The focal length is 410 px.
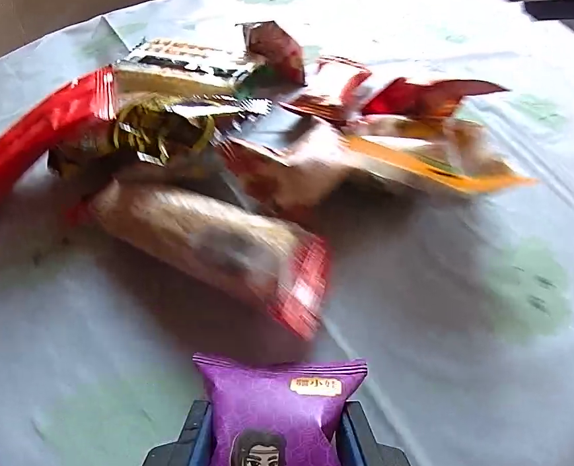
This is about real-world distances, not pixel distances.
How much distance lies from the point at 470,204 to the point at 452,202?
0.01 meters

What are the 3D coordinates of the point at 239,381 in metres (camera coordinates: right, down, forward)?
(-0.013, 0.041, 0.107)

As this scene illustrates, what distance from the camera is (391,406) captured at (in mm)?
129

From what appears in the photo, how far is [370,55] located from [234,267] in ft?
0.73

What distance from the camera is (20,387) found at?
0.13 m

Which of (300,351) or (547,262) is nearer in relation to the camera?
(300,351)

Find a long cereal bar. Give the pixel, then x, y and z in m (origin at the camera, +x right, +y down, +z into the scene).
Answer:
(212, 241), at (-0.026, 0.003, 0.140)

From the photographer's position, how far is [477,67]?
0.29 metres

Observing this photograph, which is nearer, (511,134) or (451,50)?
(511,134)

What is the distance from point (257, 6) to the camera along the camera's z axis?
12.86 inches

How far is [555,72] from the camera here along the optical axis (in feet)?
1.05

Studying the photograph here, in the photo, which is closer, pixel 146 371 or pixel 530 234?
pixel 146 371

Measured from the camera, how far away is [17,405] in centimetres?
12.3

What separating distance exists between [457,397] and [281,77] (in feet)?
0.66

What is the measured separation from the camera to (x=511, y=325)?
0.494ft

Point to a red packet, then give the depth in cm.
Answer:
[20,156], 16.2 cm

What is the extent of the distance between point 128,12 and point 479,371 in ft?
1.31

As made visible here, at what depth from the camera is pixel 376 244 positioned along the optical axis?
171mm

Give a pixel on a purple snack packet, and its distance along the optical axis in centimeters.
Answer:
[275,453], 9.1 centimeters

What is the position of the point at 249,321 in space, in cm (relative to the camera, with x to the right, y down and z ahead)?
(-1.4, 3.3, 14.8)
